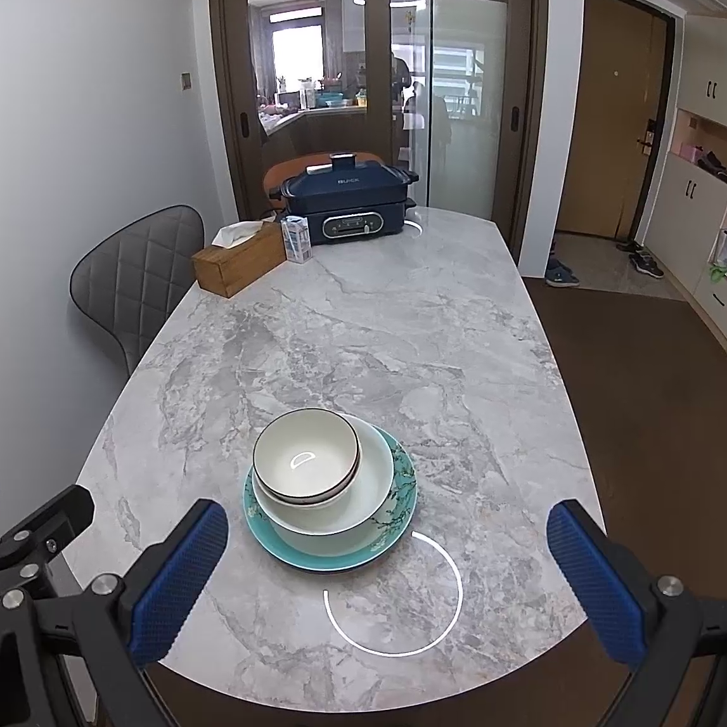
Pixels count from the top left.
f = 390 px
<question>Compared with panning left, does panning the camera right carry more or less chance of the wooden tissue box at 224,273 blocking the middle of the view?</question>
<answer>less</answer>
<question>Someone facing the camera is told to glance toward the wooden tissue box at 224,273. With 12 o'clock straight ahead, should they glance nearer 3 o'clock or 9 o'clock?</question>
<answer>3 o'clock</answer>
